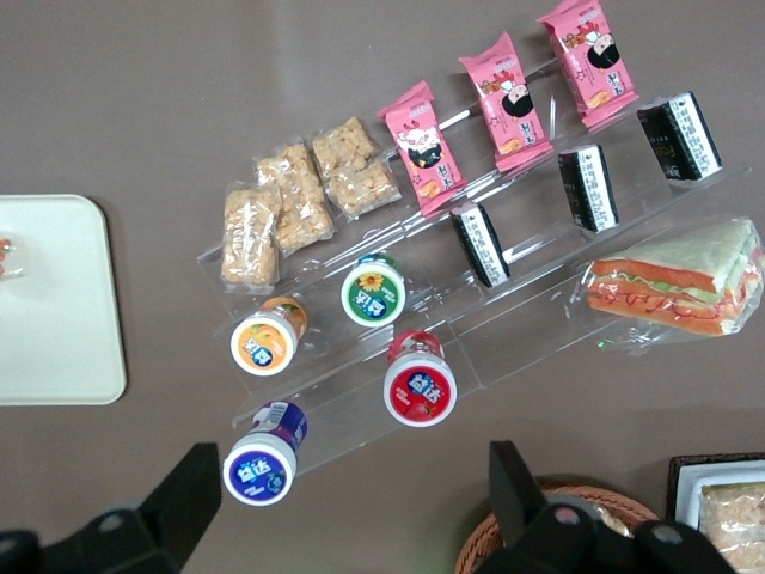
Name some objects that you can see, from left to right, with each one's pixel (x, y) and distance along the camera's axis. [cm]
white tray: [60, 343]; 58.4 cm
white bottle purple label: [257, 475]; 35.9 cm
white bottle green label: [373, 295]; 39.4 cm
pink snack packet: [435, 177]; 47.6 cm
clear plastic tray: [441, 329]; 57.7 cm
black wrapped snack: [479, 242]; 41.1 cm
brown wicker basket: [485, 538]; 59.2 cm
pink snack packet: [509, 114]; 46.0 cm
pink snack packet: [579, 31]; 44.5 cm
black wrapped snack: [587, 185]; 40.1 cm
black wrapped snack: [675, 128]; 39.1 cm
white tray: [692, 478]; 58.6 cm
wrapped sandwich: [708, 280]; 30.2 cm

